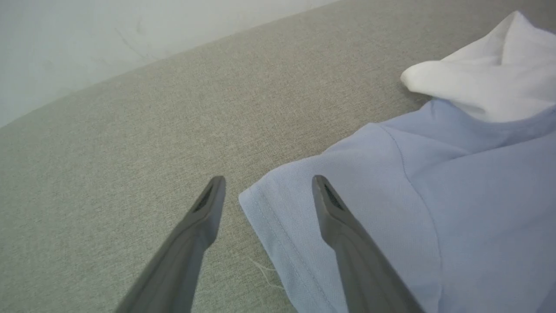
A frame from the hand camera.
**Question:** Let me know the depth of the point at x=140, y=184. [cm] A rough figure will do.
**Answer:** ~20 centimeters

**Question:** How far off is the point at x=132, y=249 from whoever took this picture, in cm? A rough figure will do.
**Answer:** ~17 centimeters

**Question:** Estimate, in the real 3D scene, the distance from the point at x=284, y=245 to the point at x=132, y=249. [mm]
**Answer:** ~122 millimeters

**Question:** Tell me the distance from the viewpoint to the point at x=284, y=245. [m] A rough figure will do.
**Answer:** ~0.15 meters

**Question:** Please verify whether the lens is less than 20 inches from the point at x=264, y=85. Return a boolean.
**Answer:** True

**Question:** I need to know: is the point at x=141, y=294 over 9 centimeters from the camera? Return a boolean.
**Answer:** False

